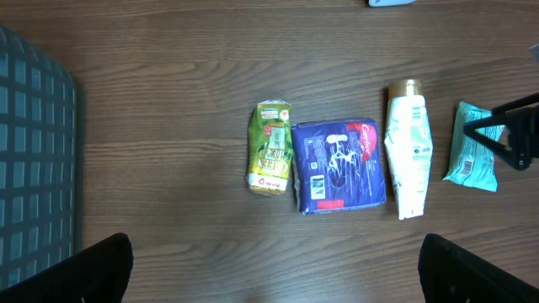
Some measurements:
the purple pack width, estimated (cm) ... 12
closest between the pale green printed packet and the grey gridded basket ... grey gridded basket
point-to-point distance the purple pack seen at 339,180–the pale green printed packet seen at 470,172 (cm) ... 22
